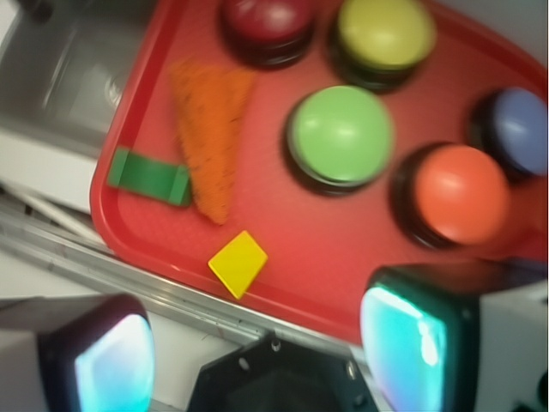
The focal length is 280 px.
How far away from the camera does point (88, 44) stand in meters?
0.25

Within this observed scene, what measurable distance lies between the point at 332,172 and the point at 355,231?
0.198 ft

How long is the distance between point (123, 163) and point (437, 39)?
11.38 inches

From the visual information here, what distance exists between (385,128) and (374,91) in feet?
0.18

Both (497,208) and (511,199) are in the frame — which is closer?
(497,208)

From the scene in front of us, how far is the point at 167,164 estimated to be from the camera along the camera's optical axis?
0.728 feet

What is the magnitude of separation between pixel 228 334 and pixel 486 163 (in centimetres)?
23.3

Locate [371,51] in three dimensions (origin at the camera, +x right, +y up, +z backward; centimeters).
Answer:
(8.4, 12.1, -20.9)

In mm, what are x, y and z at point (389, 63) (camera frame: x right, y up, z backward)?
(99, 112, -210)

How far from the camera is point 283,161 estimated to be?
23.3cm

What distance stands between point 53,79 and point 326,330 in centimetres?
32.5

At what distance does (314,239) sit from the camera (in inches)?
9.09

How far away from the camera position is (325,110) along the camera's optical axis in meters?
0.20

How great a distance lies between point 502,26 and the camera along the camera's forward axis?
23.5 cm

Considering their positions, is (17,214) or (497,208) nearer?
(497,208)

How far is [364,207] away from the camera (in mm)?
232

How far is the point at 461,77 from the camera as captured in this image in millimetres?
238

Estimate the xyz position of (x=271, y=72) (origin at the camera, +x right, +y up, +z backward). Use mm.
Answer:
(9, 116, -237)

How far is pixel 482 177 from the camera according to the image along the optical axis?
0.20 meters

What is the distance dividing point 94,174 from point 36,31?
176 millimetres

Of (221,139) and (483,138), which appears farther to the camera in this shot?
(483,138)
